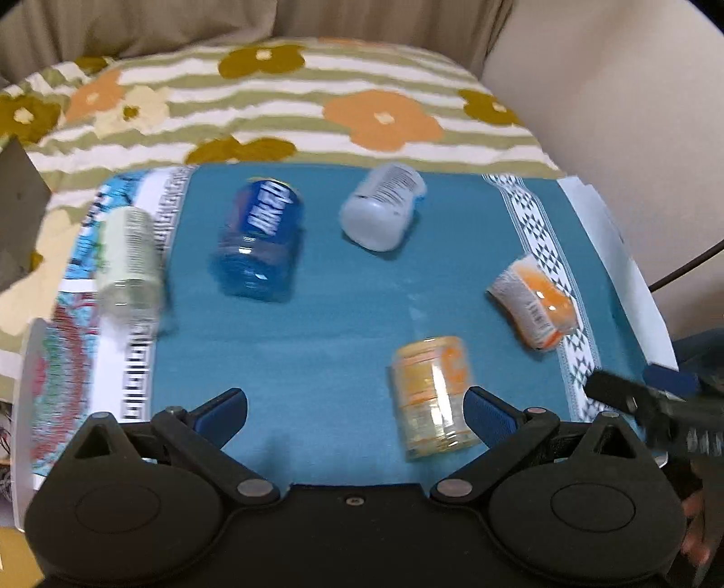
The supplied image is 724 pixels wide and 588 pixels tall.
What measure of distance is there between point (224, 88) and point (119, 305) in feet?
2.781

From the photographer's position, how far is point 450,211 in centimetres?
37.4

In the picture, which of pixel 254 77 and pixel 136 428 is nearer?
pixel 136 428

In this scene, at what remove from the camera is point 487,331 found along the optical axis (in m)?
0.305

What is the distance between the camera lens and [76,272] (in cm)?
25.9

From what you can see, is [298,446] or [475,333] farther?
[475,333]

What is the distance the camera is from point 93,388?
0.220 meters

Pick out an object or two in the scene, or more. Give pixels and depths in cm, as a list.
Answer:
- yellow cup [432, 394]: 21.3 cm
- teal cloth [326, 317]: 28.5 cm
- blue cup [258, 240]: 23.8 cm
- pale green cup [131, 258]: 21.7 cm

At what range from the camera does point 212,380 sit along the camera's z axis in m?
0.247

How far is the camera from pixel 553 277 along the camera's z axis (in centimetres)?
36.8

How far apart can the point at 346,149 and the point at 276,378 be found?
59.7 cm

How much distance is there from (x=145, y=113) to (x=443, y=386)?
3.253ft

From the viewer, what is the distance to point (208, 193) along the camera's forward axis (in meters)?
0.324

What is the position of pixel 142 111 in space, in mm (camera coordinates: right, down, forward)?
(-595, -570, 681)

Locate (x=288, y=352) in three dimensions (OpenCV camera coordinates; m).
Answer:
(-0.053, 0.031, 0.268)

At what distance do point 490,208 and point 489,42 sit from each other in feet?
3.663

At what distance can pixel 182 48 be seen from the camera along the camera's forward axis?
2.966 feet

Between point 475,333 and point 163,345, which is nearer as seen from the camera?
point 163,345
